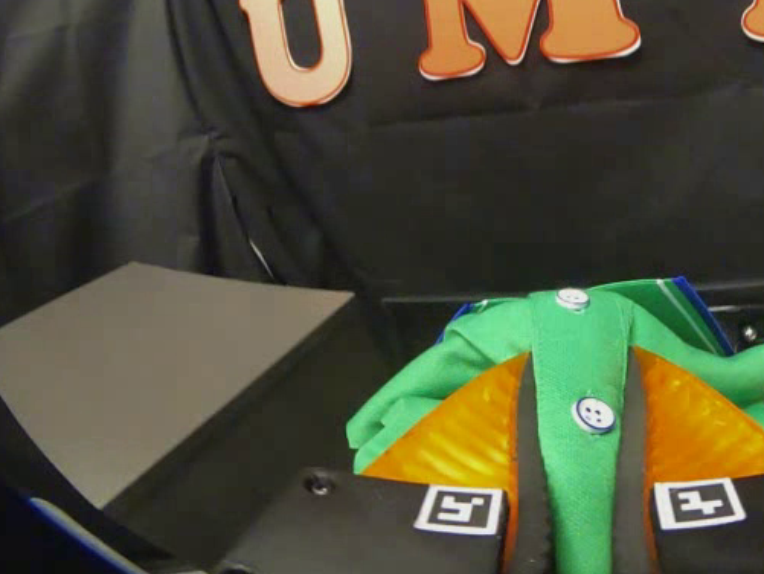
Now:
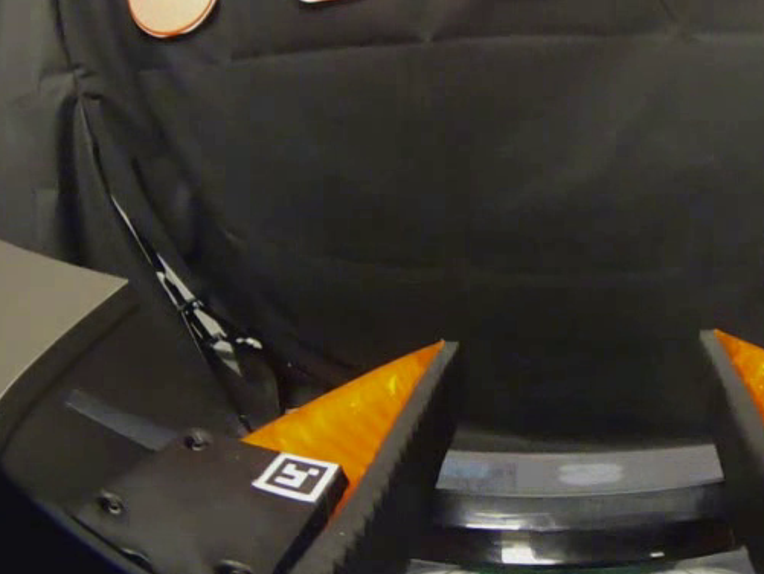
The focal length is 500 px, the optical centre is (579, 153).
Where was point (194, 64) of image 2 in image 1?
[329, 130]
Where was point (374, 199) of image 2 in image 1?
[497, 236]
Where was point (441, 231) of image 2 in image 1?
[555, 260]
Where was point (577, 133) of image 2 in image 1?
[663, 176]
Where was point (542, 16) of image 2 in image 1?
[626, 82]
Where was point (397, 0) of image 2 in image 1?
[507, 76]
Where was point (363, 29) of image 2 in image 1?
[480, 100]
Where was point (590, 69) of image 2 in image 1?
[670, 124]
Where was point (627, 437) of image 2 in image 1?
hidden
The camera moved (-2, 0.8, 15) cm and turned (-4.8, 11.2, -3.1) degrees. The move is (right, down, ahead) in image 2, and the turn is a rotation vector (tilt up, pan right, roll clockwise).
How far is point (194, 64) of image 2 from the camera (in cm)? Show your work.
In image 1: (329, 130)
Lens distortion: too large to triangulate
Depth ≈ 65.6 cm
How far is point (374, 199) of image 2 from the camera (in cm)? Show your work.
In image 1: (497, 236)
Lens distortion: too large to triangulate
Depth ≈ 70.6 cm
